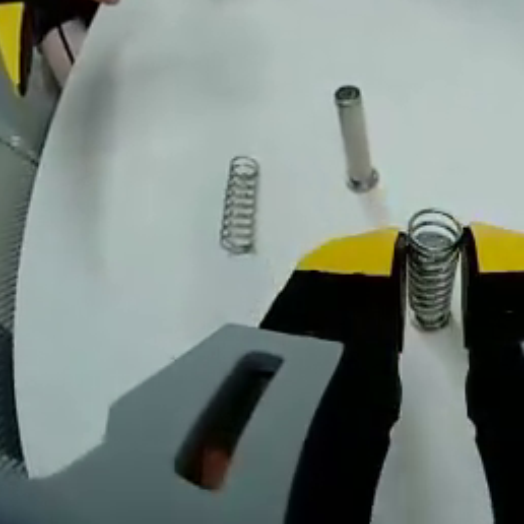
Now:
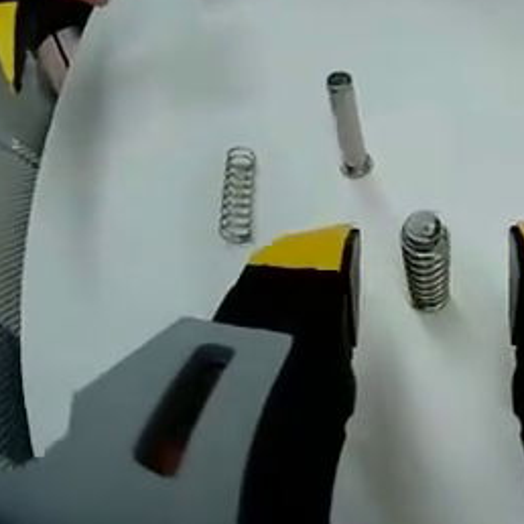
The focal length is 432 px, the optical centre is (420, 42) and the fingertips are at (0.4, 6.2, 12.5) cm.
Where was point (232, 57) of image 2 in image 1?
[240, 62]
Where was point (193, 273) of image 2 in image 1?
[195, 282]
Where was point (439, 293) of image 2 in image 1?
[443, 309]
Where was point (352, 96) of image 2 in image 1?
[360, 111]
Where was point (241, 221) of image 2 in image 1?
[242, 232]
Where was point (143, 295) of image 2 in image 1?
[146, 299]
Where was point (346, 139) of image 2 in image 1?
[352, 153]
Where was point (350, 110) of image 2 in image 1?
[357, 125]
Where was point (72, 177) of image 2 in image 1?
[73, 176]
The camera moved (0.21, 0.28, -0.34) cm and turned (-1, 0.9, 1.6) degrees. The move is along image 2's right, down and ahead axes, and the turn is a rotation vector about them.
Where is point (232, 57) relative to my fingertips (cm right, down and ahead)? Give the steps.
Same point in image 1: (240, 62)
Lens distortion: too large to triangulate
Depth by eye ≈ 30.7 cm
Right of the camera ≈ -14.3 cm
Down from the camera ≈ 1.2 cm
Offset = (right, down, depth) − fingertips = (-14.3, 1.2, 30.7) − (0.4, 6.2, 12.5) = (-14.7, -5.0, 18.2) cm
Would the fingertips close on that exact spot? no
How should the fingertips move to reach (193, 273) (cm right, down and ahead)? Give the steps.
Same point in image 1: (195, 282)
Lens distortion: too large to triangulate
Depth by eye ≈ 15.8 cm
Right of the camera ≈ -10.4 cm
Down from the camera ≈ 10.7 cm
Offset = (right, down, depth) − fingertips = (-10.4, 10.7, 15.8) − (0.4, 6.2, 12.5) = (-10.8, 4.5, 3.3) cm
Would the fingertips close on that exact spot? no
